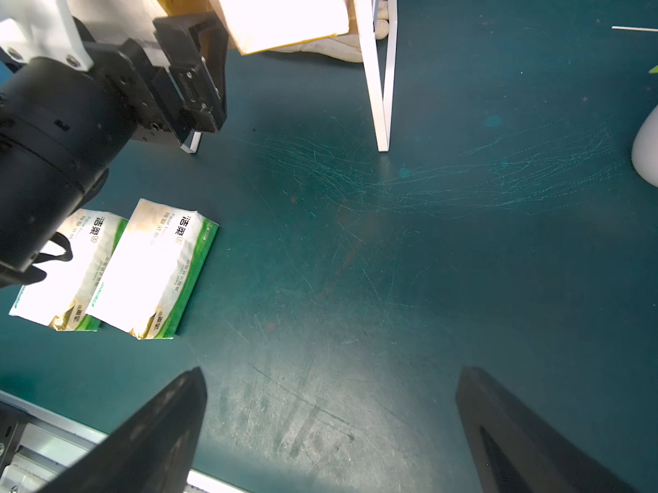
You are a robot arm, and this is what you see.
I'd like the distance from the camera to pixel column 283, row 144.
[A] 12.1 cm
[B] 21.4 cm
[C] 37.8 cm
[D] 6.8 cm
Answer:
C
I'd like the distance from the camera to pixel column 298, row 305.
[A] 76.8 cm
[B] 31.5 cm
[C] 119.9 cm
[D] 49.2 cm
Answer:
B
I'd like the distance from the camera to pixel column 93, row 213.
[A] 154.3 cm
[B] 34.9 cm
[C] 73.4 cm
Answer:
B
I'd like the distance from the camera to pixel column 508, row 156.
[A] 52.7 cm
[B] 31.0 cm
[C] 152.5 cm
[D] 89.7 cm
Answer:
B
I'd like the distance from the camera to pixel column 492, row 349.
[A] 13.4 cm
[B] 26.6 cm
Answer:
B
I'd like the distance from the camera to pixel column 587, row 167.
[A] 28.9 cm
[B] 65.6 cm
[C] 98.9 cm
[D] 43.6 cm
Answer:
A
